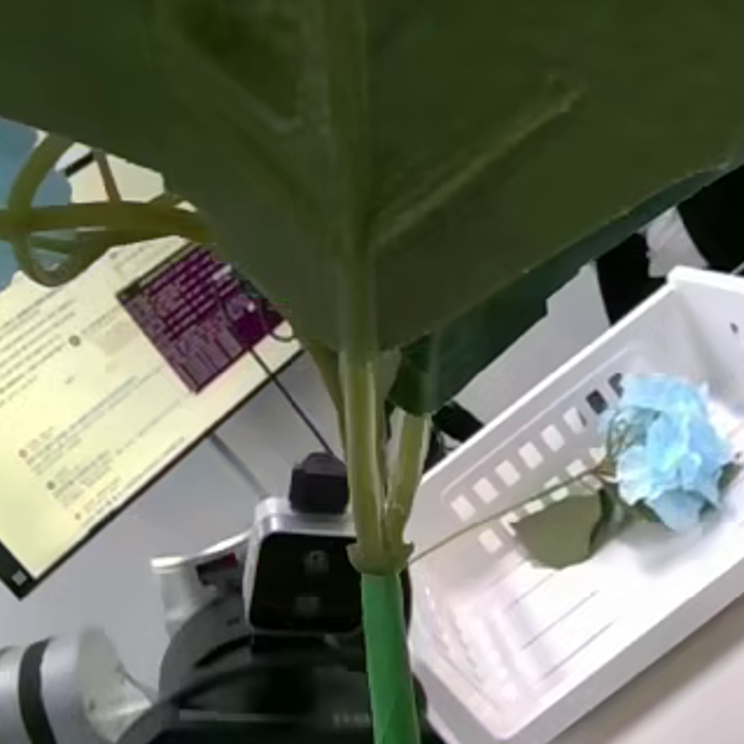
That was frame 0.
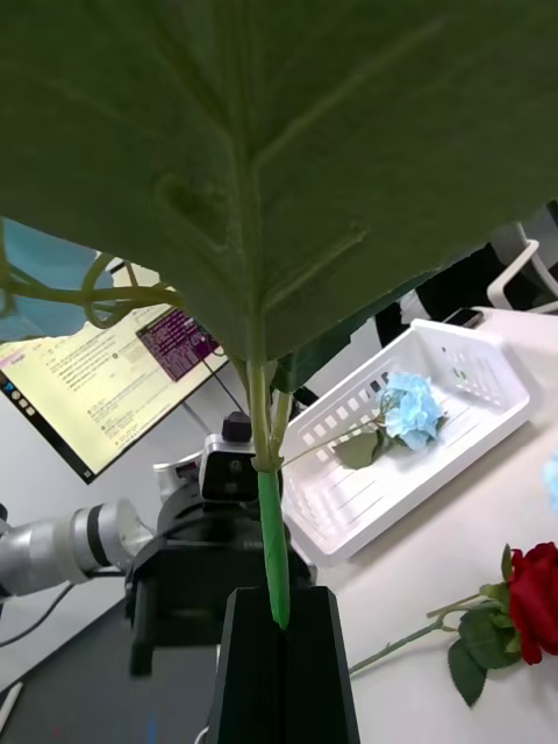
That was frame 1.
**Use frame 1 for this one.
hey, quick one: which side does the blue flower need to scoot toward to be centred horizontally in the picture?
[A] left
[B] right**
[A]

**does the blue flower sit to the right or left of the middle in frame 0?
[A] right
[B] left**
[A]

